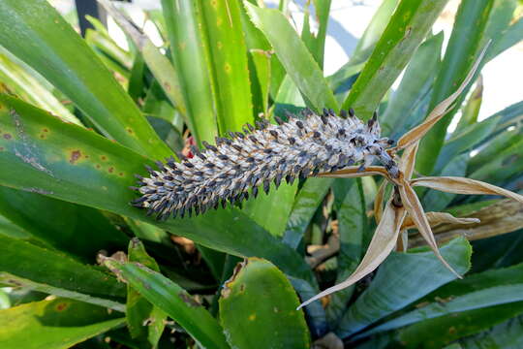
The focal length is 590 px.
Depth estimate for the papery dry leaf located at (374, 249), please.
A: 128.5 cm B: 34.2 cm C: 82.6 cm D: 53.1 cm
B
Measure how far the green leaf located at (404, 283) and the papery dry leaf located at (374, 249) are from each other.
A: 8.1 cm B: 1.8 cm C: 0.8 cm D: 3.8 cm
A
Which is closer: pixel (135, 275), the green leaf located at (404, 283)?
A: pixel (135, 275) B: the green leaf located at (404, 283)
A
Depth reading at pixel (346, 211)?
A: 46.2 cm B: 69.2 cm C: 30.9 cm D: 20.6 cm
A
